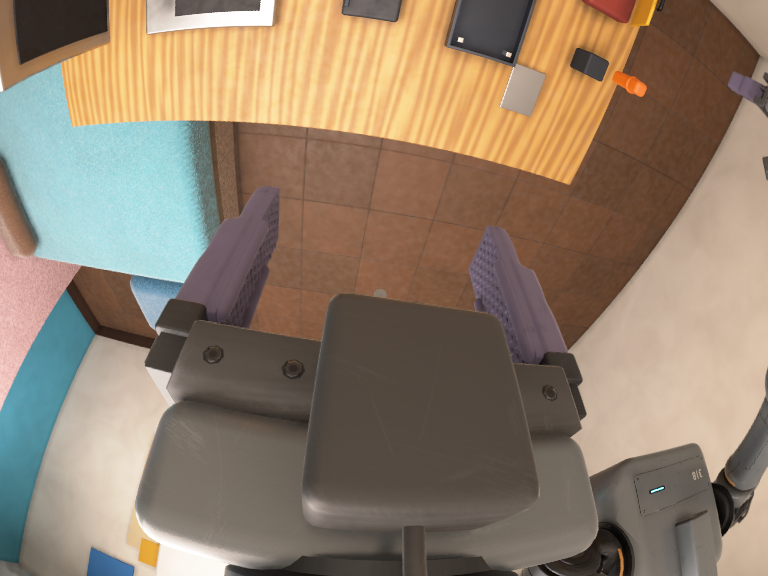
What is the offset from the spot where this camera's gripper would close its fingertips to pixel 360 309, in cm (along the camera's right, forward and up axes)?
(-0.2, -10.2, -3.0)

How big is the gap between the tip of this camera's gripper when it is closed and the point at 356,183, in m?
1.631

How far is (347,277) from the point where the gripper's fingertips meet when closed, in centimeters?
205.3

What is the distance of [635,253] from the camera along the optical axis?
1.939 meters

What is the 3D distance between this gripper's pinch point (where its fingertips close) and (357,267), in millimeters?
1983

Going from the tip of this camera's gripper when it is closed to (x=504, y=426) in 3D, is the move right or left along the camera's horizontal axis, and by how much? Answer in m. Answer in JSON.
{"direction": "right", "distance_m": 0.018}

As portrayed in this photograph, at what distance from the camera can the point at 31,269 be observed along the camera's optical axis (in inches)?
56.37

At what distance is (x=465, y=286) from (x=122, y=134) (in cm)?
209.5

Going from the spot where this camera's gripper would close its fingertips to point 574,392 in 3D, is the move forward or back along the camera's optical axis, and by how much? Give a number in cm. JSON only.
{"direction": "back", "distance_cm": 6.6}

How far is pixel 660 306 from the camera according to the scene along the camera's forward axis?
5.863ft

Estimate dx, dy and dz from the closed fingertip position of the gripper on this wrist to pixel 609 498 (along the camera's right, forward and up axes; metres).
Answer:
(0.336, 0.207, -0.339)

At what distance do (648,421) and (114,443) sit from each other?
4143 millimetres

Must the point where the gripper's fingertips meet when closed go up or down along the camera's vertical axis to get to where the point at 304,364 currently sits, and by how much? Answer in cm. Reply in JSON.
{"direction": "down", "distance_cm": 4.3}

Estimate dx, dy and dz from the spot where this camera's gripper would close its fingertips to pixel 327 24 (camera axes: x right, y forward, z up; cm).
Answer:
(-12.1, 42.9, 54.5)

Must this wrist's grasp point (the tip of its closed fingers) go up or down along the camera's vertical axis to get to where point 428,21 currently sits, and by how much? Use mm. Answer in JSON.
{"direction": "up", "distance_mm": 545}

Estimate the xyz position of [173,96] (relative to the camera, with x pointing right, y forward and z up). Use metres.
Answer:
(-0.548, 0.678, 0.499)

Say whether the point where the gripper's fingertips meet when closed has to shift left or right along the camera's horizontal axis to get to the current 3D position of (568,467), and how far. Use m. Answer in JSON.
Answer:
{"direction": "right", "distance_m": 0.041}

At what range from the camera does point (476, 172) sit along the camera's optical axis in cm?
162.5

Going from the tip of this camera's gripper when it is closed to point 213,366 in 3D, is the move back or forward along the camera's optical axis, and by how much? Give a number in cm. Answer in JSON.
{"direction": "back", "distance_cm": 9.2}

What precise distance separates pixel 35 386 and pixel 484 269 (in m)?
3.567
